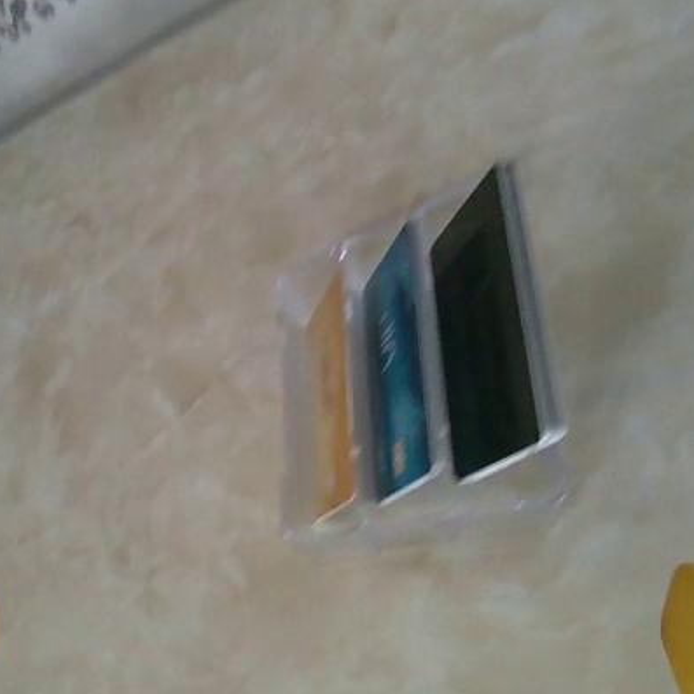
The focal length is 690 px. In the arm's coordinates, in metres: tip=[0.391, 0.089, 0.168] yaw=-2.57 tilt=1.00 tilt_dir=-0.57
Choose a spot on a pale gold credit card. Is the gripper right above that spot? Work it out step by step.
Pale gold credit card: pixel (334, 464)
Spot straight below the gripper: (595, 625)
Gap right in the image ≈ -0.072 m
Gap up in the image ≈ 0.054 m
Image right, in the arm's axes = (cos(yaw), sin(yaw)) = (cos(-2.57), sin(-2.57)) = (-0.841, -0.541)
Image up, in the arm's axes = (-sin(yaw), cos(yaw)) = (0.541, -0.841)
Move = gap right · image right + gap up · image up = -0.072 · (-0.841, -0.541) + 0.054 · (0.541, -0.841) = (0.090, -0.006) m
Goal = tip + move = (0.391, 0.089) + (0.090, -0.006) = (0.481, 0.083) m
Length of the move = √(0.090² + (-0.006)²) = 0.090 m
Lined up (within 0.02 m)? 0.090 ≥ 0.02, so no
